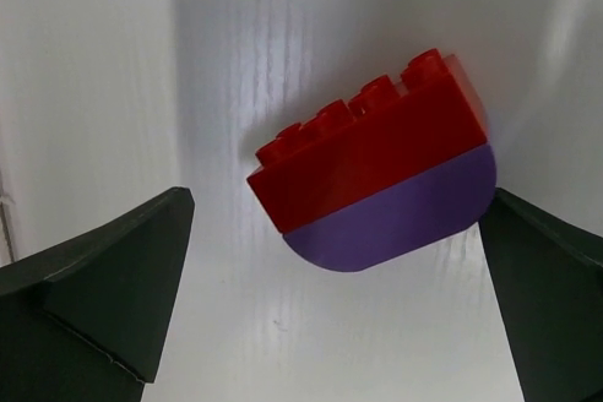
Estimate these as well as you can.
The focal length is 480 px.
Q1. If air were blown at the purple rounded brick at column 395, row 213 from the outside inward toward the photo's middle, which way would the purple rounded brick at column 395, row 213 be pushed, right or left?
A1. left

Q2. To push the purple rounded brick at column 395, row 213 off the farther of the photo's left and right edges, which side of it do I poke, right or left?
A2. right

